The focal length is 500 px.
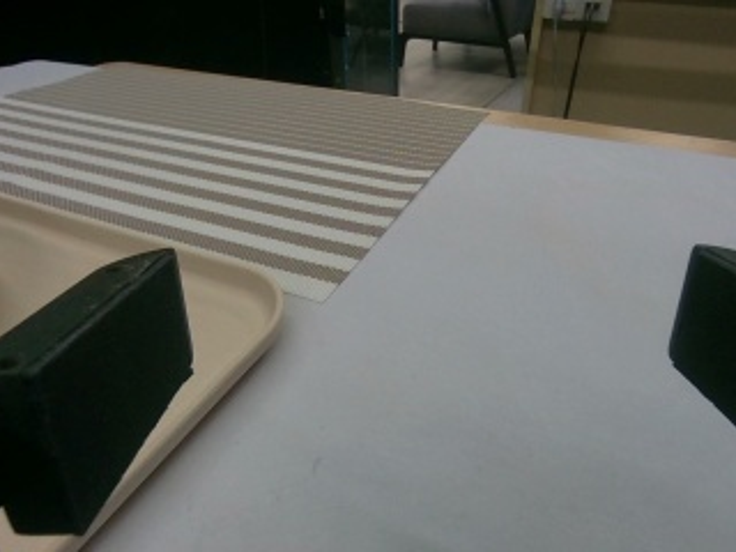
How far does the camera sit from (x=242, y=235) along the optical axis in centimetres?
27.8

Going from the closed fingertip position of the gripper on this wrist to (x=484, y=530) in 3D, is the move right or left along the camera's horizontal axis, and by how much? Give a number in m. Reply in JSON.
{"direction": "right", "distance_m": 0.018}

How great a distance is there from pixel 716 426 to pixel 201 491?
0.171 metres

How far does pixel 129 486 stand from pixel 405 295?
0.427 feet

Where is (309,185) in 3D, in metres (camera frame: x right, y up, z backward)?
(-0.037, 0.059, -0.327)

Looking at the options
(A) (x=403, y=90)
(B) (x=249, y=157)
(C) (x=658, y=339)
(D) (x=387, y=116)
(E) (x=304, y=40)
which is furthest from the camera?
(A) (x=403, y=90)

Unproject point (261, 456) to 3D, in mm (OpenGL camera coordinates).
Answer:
(-34, -59, -164)

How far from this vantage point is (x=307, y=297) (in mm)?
231

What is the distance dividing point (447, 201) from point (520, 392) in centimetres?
15.2

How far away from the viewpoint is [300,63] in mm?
1527

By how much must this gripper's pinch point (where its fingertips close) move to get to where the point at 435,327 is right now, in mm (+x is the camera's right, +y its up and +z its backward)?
(14, -13, -99)

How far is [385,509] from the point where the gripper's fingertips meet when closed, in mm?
71

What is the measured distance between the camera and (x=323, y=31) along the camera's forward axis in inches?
60.69

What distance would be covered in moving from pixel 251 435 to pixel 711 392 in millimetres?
136

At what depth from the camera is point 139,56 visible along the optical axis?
1.085m

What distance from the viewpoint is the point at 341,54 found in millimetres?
1608

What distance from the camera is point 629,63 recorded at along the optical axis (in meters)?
1.284

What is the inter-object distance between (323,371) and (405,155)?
0.216 m

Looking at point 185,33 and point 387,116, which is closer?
point 387,116

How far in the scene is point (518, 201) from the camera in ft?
0.986

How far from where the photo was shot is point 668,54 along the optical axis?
123.6 cm

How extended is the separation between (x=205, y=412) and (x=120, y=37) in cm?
111.5

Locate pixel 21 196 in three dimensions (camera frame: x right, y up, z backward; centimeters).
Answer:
(-22.0, 5.1, -32.8)

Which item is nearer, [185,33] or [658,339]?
[658,339]

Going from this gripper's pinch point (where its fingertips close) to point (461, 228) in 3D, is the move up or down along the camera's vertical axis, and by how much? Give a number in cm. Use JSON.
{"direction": "up", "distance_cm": 3.5}

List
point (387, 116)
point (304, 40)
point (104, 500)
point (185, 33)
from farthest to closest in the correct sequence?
1. point (304, 40)
2. point (185, 33)
3. point (387, 116)
4. point (104, 500)
